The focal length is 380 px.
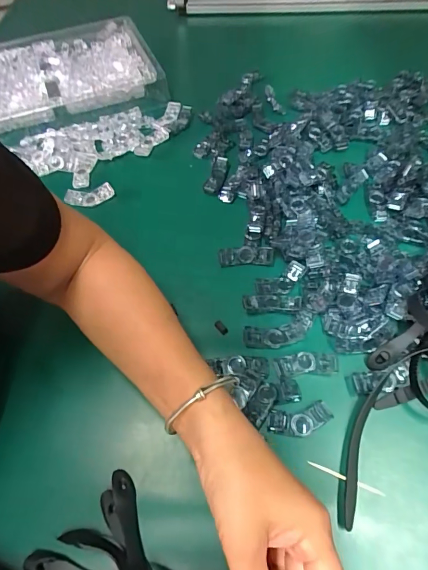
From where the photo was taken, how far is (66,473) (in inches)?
12.99

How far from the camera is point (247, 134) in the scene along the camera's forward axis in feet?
1.728

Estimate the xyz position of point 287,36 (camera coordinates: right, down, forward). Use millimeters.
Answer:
(146, -491, 746)

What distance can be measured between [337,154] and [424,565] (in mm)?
448

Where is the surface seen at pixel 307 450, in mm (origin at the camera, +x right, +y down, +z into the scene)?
(79, 140, 320)

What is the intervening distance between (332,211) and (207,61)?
0.594 meters

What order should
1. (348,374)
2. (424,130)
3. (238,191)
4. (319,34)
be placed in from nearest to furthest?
(348,374) < (238,191) < (424,130) < (319,34)

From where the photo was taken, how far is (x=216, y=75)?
0.889m

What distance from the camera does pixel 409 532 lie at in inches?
11.50

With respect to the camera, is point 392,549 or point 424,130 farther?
point 424,130

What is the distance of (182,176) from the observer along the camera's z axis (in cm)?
49.6

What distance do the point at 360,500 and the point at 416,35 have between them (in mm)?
844

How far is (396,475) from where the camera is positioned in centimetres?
31.3

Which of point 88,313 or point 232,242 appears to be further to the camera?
point 232,242

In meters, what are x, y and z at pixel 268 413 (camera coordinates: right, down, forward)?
(0.048, 0.114, 0.335)

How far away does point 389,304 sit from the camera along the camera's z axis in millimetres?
361

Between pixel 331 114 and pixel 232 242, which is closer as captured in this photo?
pixel 232 242

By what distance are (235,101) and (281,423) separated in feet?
1.497

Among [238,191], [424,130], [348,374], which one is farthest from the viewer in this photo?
[424,130]

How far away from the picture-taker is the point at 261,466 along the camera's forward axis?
0.741ft

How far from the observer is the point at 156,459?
0.332 meters

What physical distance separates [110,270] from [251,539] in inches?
8.22

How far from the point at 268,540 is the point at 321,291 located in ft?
0.768
